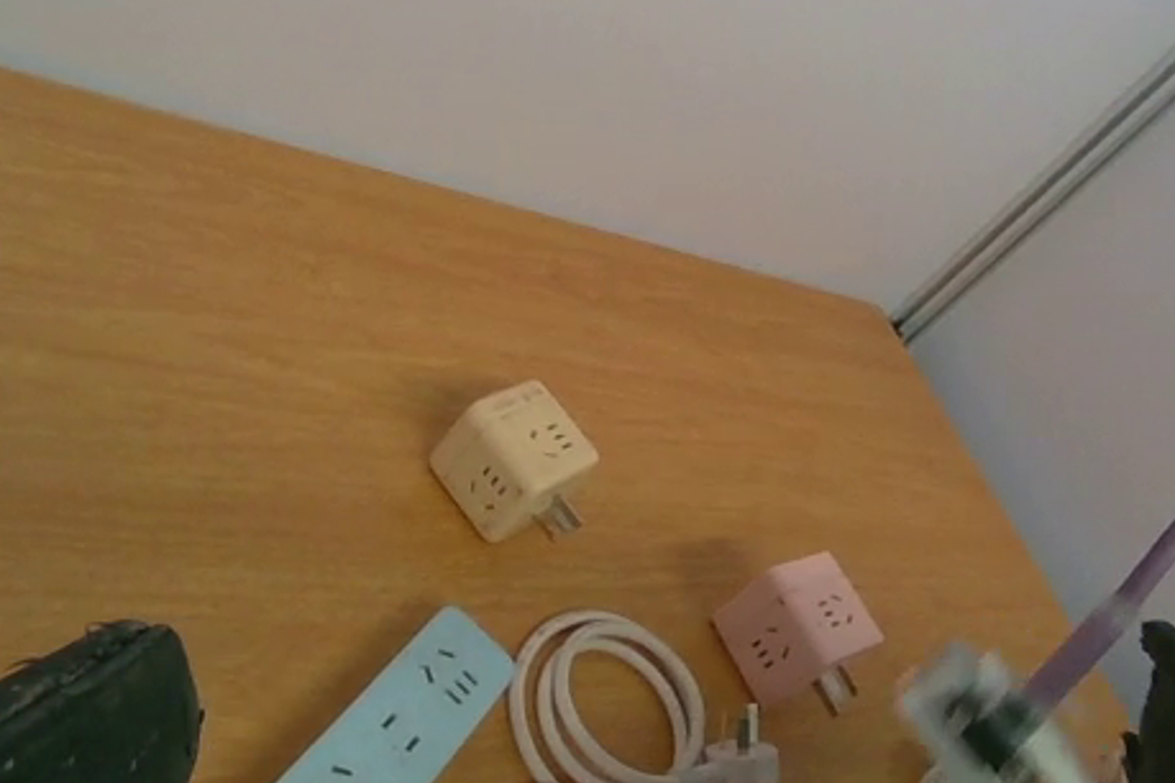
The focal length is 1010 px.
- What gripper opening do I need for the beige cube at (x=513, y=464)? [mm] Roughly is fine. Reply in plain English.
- I'd say 73 mm.
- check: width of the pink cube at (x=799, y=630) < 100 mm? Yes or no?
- Yes
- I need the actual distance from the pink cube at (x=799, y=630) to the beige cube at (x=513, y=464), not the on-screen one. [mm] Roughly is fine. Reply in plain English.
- approx 178 mm
